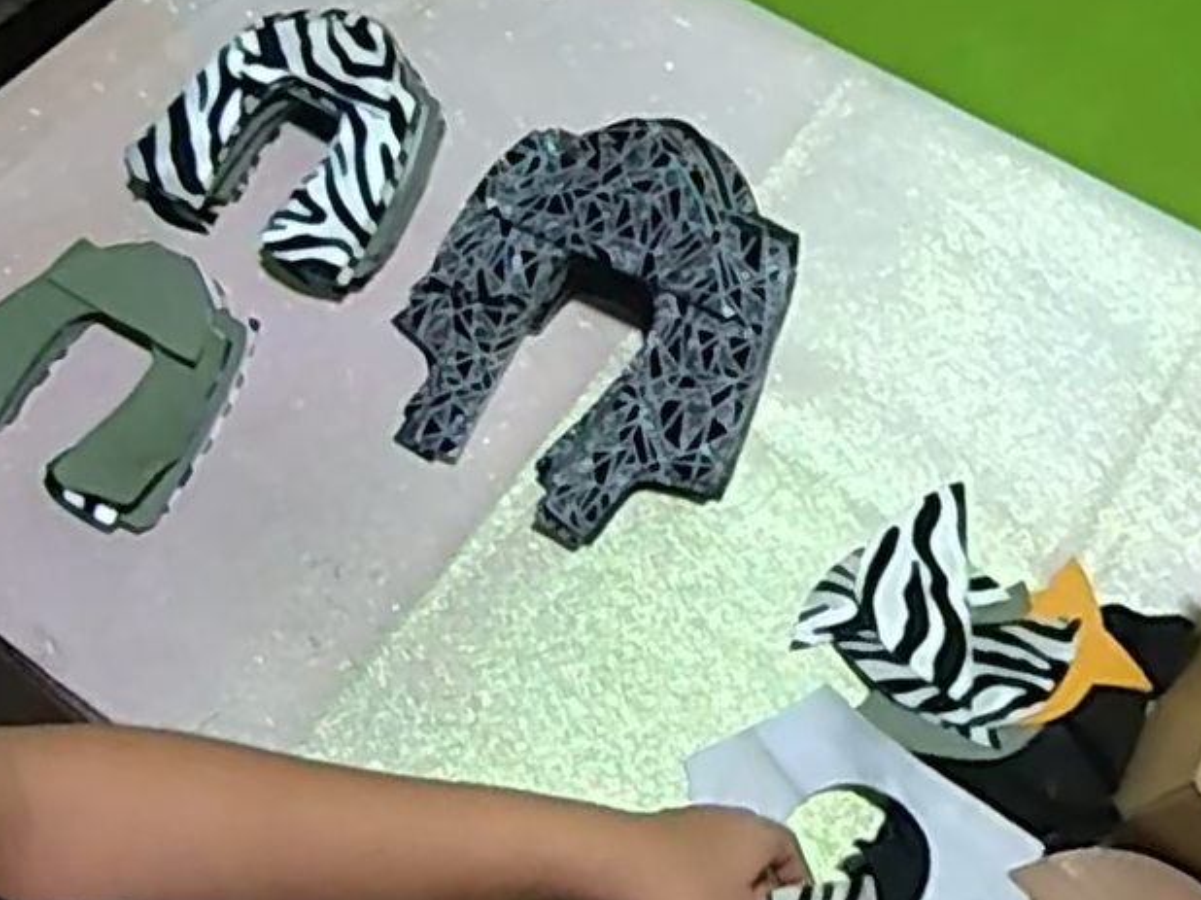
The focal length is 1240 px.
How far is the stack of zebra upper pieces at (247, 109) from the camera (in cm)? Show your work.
Edges: (176, 95), (411, 218)
True size ≈ 16.0 cm
Size in the image = √((411 − 176)² + (218 − 95)²) = 265 px
Depth = focal length × true size ÷ size in the image = 1240 × 16.0 ÷ 265 = 74.9 cm
